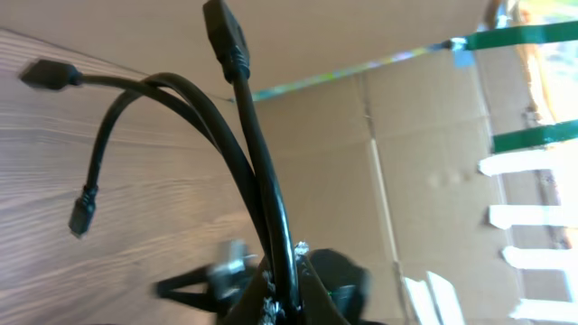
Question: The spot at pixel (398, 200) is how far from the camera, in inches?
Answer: 34.2

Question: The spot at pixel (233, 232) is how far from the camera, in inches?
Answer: 35.3

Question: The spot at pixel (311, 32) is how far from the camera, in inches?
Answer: 24.8

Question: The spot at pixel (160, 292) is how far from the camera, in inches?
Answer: 13.2

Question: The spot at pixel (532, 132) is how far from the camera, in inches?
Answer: 29.6

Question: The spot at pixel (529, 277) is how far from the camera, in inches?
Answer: 29.9

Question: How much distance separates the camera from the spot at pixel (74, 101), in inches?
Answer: 20.5

